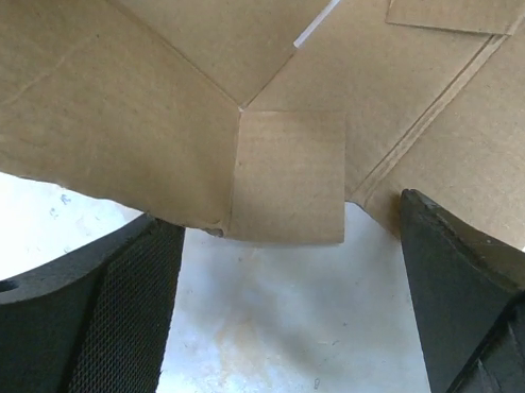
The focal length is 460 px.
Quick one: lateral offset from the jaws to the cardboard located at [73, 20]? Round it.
left by 5 cm

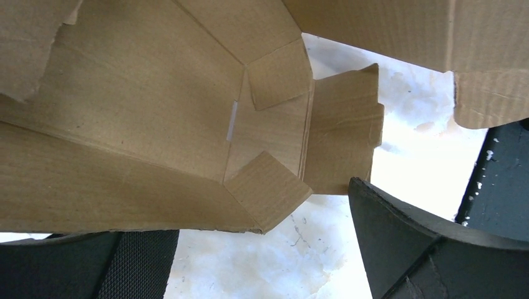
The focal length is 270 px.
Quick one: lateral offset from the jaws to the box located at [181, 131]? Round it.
left by 5 cm

